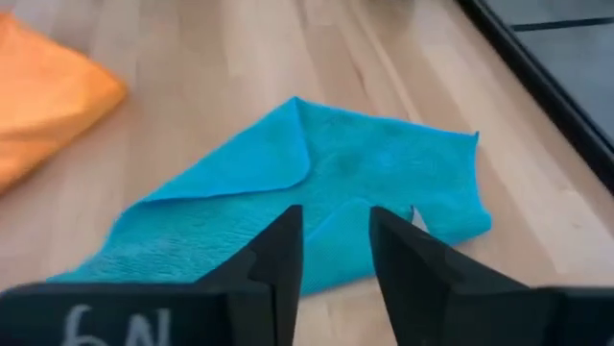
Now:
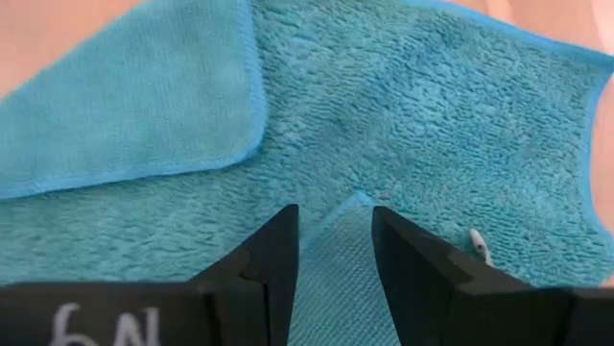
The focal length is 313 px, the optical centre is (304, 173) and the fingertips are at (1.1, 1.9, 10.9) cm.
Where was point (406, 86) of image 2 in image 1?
[373, 153]
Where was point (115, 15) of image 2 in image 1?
[243, 127]
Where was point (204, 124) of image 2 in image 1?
[280, 169]
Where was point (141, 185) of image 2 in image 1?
[253, 194]
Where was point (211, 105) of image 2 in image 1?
[283, 161]
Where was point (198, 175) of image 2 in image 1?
[277, 190]
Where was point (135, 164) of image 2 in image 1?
[249, 186]
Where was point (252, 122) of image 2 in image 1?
[302, 168]
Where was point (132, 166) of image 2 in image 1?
[247, 187]
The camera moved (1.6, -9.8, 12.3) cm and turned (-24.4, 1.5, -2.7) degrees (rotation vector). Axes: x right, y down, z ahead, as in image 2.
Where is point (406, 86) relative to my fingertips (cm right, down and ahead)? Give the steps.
Same point in image 1: (373, 153)
Lens distortion: small
With the camera's turn undone = (373, 153) rotated by (24.4, -1.5, 2.7) degrees = (377, 11)
Shift in y = 11 - 86 = -75 px
Pixels from centre = 11 - 173 = -162 px
Depth = (focal length * move down - pixels from centre * move ahead) / shift = (313 * (-9.8) - (-162) * 12.3) / (-75) = (-3067.4 - (-1992.6)) / (-75) = -1074.8 / (-75) = 14.3 cm
Right of the camera = (x - centre x) * depth / focal length = (406 - 304) * 14.3 / 313 = 4.7 cm
Down from the camera = (y - centre y) * depth / focal length = (86 - 173) * 14.3 / 313 = -4.0 cm
From the fingertips = (right, down, depth) - fingertips = (4.7, -4.0, 14.3) - (1.1, 1.9, 10.9) = (3.6, -5.9, 3.4) cm
Between the fingers? no
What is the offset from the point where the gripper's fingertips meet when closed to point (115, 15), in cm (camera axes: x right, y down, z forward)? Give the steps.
Same point in image 1: (243, 127)
Lens distortion: small
With the camera's turn undone = (243, 127) rotated by (24.4, -1.5, 2.7) degrees = (229, -33)
Shift in x = 229 - 115 = 114 px
Pixels from centre = 229 - 304 = -75 px
Depth = (focal length * move right - pixels from centre * move ahead) / shift = (313 * 1.6 - (-75) * 12.3) / 114 = (500.8 - (-922.5)) / 114 = 1423.3 / 114 = 12.5 cm
Right of the camera ≈ -7.7 cm
Down from the camera ≈ -6.4 cm
From the fingertips = (right, down, depth) - fingertips = (-7.7, -6.4, 12.5) - (1.1, 1.9, 10.9) = (-8.8, -8.3, 1.6) cm
Between the fingers? no
